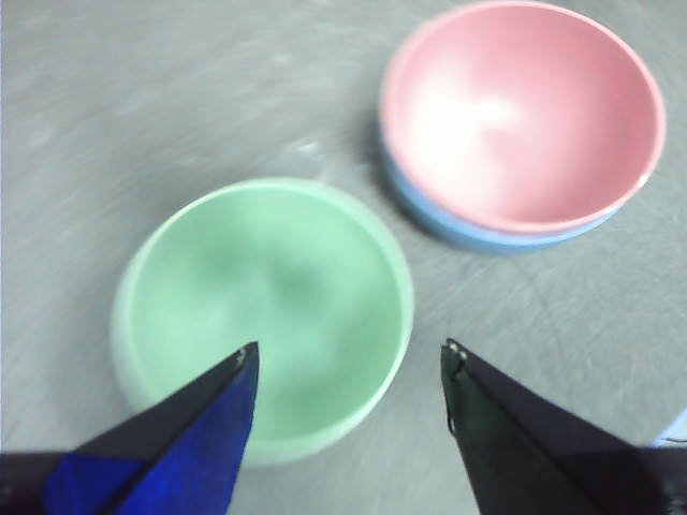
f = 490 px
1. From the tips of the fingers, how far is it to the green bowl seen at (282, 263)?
Looks like 20.3 cm.
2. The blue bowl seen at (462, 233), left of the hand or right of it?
Right.
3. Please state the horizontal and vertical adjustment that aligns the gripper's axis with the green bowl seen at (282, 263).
Move 4.7 cm left and 4.7 cm down.
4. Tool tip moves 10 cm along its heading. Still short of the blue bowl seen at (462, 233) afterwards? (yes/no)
Yes.
